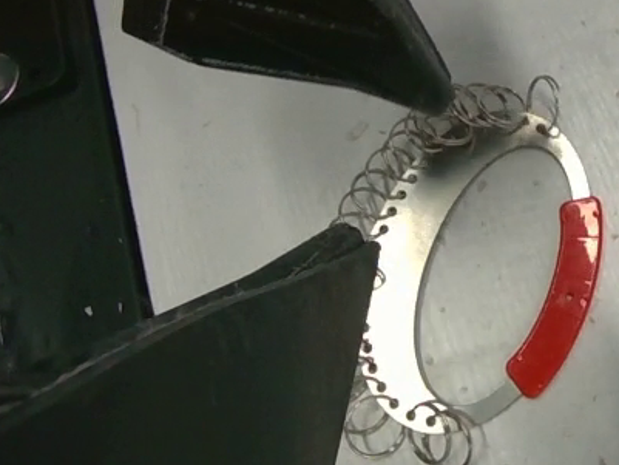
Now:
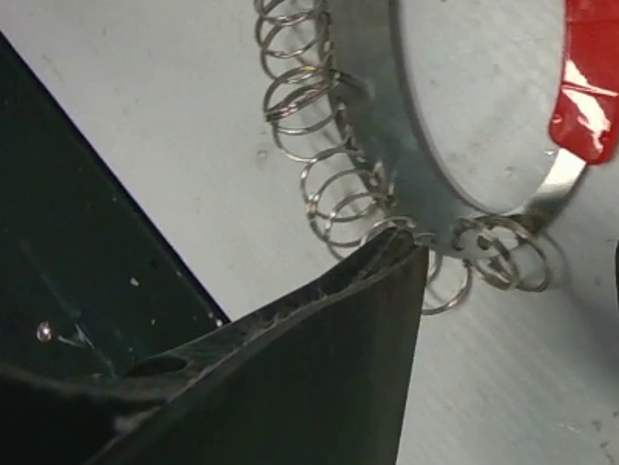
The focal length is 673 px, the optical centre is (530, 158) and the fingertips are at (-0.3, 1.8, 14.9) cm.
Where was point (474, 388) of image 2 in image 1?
out of view
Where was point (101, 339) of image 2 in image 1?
[15, 337]
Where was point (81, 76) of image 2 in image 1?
[158, 140]
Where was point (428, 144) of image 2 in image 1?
[419, 342]
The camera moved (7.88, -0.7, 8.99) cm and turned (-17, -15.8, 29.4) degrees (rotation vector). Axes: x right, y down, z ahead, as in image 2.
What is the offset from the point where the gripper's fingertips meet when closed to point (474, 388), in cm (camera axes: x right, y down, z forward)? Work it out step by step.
In image 1: out of view, so can't triangulate
Depth by eye ≈ 19.2 cm
Right of the camera = (x − centre x) × depth / focal length = (474 − 530) × 19.2 / 673 = -1.6 cm
Down from the camera = (y − centre y) × depth / focal length = (388 − 158) × 19.2 / 673 = 6.6 cm
From the fingertips = (right, down, depth) − fingertips = (-1.6, 6.6, 19.2) − (-0.3, 1.8, 14.9) = (-1.3, 4.8, 4.3) cm
If I closed now, would that point be between the fingertips? no
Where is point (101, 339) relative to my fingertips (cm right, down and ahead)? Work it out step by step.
In image 1: (15, 337)
Lens distortion: small
Corrected for the turn = (15, 337) rotated by (17, 15.8, -29.4) degrees = (355, 274)
Shift in x = 355 − 101 = 254 px
Pixels from centre = 355 − 530 = -175 px
Depth = (focal length × move right − pixels from centre × move ahead) / shift = (673 × 7.88 − (-175) × 8.99) / 254 = (5303.24 − (-1573.25)) / 254 = 6876.49 / 254 = 27.1 cm
Right of the camera ≈ -17.6 cm
Down from the camera ≈ 7.4 cm
From the fingertips = (right, down, depth) − fingertips = (-17.6, 7.4, 27.1) − (-0.3, 1.8, 14.9) = (-17.3, 5.6, 12.2) cm
If I closed now, would that point be between the fingertips? no
